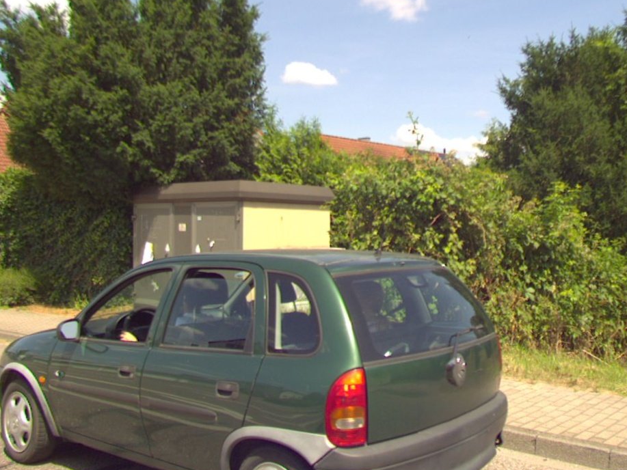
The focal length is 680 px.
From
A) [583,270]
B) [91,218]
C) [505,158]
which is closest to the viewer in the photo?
[583,270]

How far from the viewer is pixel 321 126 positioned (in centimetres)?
1356

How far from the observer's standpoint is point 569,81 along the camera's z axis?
15169 millimetres

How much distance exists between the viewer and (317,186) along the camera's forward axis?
13.7 m

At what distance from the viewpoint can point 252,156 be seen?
13.7m

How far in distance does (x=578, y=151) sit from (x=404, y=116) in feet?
22.4

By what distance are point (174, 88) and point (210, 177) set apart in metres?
1.72

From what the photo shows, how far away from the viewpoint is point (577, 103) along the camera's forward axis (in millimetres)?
13349

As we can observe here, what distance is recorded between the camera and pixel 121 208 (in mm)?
12854

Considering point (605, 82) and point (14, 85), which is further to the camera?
point (605, 82)

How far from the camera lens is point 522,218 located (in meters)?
9.08

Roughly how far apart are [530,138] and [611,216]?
11.0 feet

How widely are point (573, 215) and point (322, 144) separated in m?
5.20

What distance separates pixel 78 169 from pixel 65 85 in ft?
4.78

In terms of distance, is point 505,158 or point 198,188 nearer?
point 198,188

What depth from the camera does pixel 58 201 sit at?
547 inches

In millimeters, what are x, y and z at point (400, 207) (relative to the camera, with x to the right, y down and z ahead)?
(1041, -322, 8075)

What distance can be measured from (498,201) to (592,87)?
7695 mm

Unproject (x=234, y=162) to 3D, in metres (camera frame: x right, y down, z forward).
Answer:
(-1.50, -1.36, 13.20)

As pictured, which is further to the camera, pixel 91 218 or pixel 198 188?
pixel 91 218

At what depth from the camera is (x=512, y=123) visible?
1701cm

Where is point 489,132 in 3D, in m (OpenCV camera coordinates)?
(5.51, -3.12, 20.97)

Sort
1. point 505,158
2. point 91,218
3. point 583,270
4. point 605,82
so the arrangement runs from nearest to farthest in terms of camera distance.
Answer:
point 583,270 → point 91,218 → point 605,82 → point 505,158
